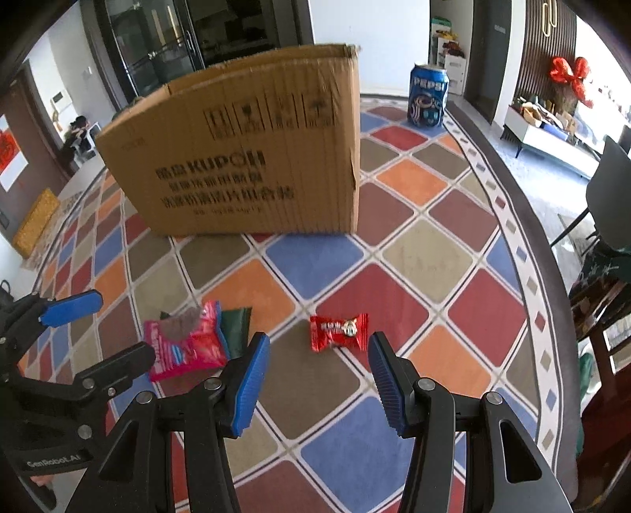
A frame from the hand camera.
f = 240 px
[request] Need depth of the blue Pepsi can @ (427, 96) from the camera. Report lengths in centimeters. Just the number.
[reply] 26.6
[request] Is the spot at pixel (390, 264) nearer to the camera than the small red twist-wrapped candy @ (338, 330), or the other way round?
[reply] small red twist-wrapped candy @ (338, 330)
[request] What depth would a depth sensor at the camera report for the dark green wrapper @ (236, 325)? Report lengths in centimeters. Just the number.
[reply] 17.4
